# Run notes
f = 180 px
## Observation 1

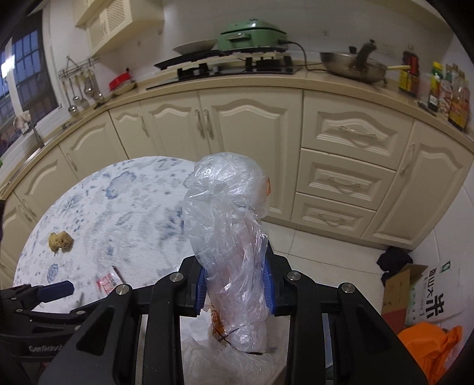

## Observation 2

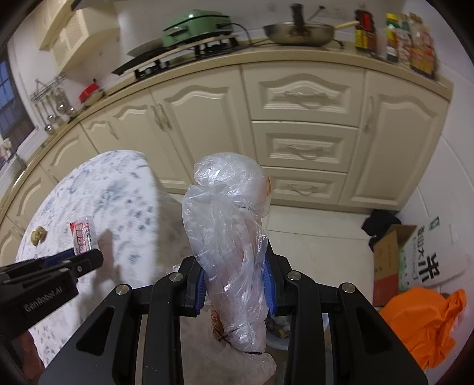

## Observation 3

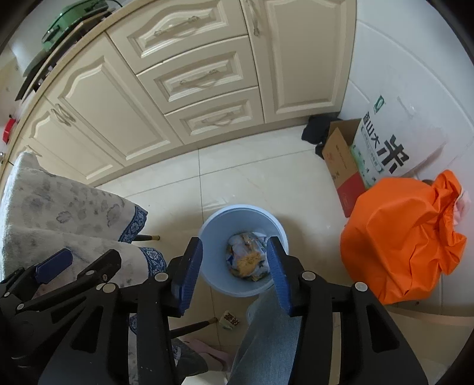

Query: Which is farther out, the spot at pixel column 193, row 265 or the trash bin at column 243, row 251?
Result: I think the trash bin at column 243, row 251.
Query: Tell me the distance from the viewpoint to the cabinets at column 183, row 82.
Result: 557 millimetres from the camera.
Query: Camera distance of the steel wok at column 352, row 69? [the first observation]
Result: The camera is 453 millimetres from the steel wok at column 352, row 69.
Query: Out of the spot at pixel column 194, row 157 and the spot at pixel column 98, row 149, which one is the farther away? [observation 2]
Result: The spot at pixel column 98, row 149, I'd say.
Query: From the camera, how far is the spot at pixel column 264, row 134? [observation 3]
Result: About 894 millimetres.
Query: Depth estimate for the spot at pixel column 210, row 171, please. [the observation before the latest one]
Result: I'd estimate 112 millimetres.
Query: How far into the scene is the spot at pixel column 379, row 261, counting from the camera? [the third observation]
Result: About 290 millimetres.
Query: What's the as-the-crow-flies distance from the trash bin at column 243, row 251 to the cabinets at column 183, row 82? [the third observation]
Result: Estimated: 656 millimetres.
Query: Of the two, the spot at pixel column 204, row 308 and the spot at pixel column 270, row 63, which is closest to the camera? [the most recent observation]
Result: The spot at pixel column 270, row 63.
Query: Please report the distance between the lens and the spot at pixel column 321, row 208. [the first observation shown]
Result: Roughly 781 millimetres from the viewpoint.
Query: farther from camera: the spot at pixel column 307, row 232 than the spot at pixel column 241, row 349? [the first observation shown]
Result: yes
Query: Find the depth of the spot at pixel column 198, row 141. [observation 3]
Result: It's about 883 millimetres away.
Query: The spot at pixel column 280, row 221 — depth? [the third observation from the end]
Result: Depth: 991 millimetres.
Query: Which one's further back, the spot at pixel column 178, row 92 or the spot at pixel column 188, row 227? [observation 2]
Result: The spot at pixel column 178, row 92 lies farther out.
